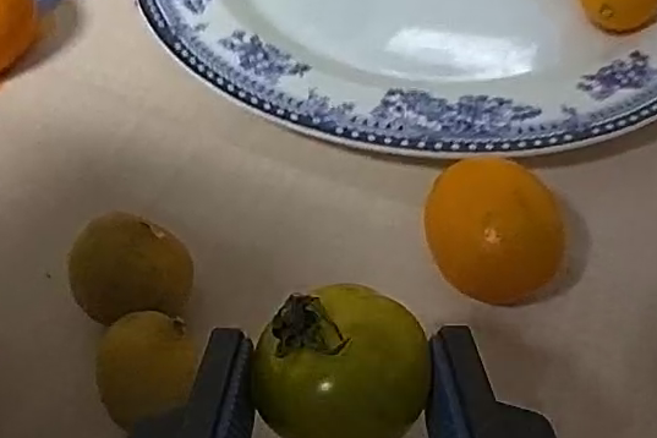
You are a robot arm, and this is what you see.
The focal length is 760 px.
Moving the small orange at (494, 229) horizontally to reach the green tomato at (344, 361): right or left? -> Left
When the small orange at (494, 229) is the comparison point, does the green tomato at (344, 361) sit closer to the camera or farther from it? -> Closer
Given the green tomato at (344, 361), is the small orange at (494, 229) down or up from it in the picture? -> Up
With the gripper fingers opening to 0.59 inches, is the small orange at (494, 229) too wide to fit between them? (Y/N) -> Y
